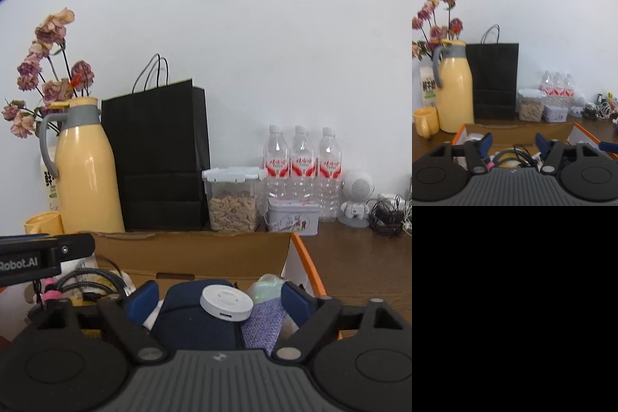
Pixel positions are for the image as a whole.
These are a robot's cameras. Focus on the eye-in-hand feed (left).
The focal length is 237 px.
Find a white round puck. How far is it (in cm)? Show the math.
Pixel: (227, 303)
Endpoints: (200, 296), (251, 310)
Apparent size = √((251 − 200)² + (310 − 296)²) = 53 px
Physical size ≈ 4.0 cm
Distance from the camera = focal length × physical size / apparent size = 237 × 4.0 / 53 = 17.9 cm
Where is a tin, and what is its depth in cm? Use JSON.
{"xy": [293, 217], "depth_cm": 45.8}
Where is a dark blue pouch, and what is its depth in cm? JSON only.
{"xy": [188, 320], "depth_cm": 16.2}
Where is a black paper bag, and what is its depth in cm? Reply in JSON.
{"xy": [157, 159], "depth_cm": 49.0}
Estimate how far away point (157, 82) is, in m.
0.52
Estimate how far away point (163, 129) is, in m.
0.47
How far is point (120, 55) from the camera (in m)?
0.51
